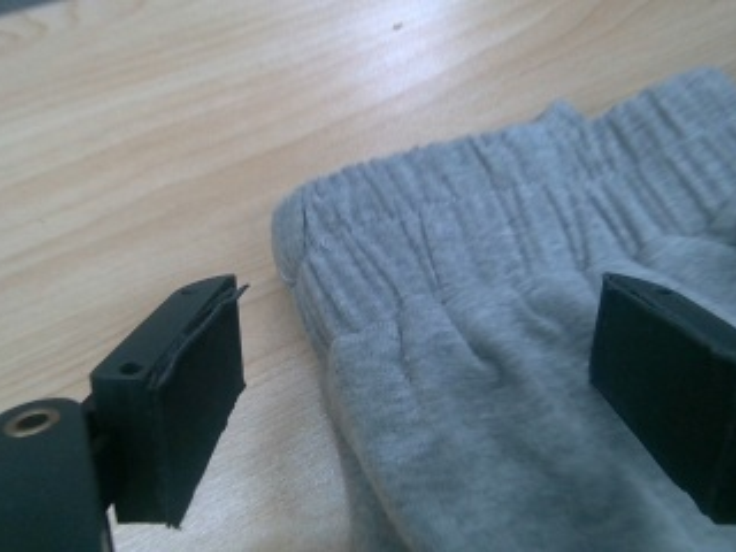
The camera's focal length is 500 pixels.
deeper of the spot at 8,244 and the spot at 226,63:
The spot at 226,63.
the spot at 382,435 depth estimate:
9 centimetres.
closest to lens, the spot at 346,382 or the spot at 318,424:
The spot at 346,382.
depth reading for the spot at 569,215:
13 centimetres.
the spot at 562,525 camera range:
9 centimetres.
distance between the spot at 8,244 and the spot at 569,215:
17 centimetres.
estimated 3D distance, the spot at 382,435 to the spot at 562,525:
3 centimetres.
